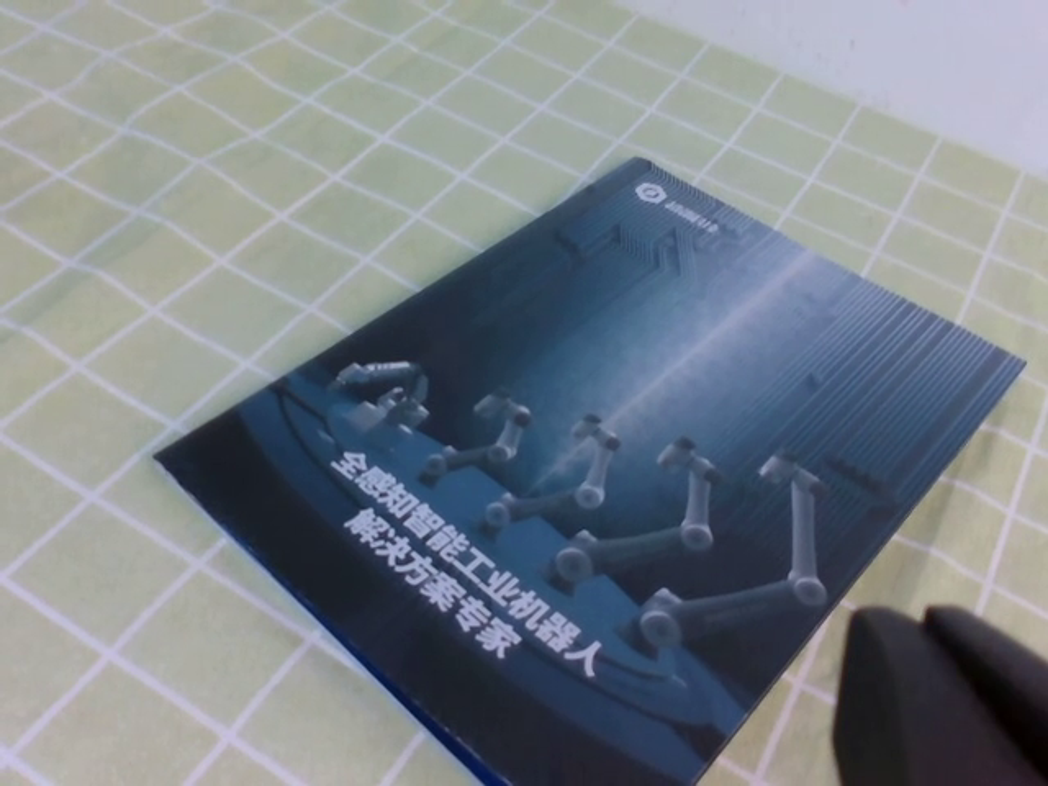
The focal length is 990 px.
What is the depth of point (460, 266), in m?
0.440
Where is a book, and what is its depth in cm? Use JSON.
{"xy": [577, 492], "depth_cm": 36.7}
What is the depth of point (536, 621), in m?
0.332
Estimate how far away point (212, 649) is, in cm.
31.9
